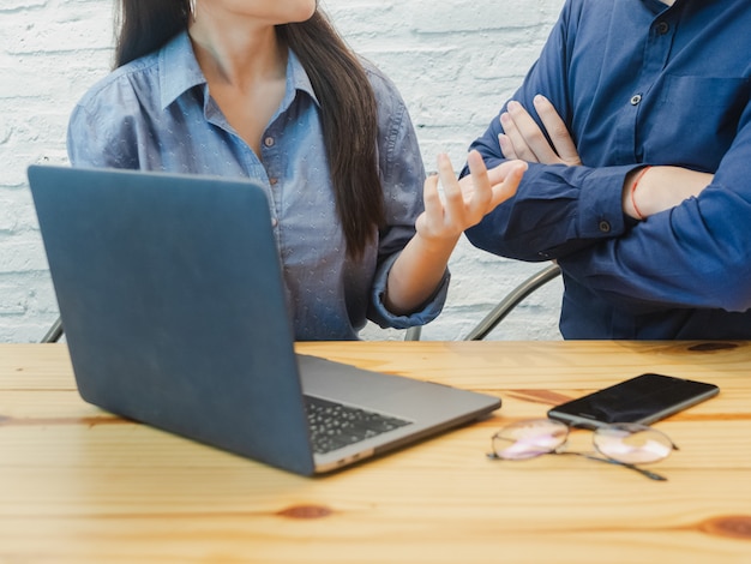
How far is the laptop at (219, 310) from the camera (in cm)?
80.8
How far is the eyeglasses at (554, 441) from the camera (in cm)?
82.4
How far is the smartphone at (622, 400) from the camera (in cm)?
94.2
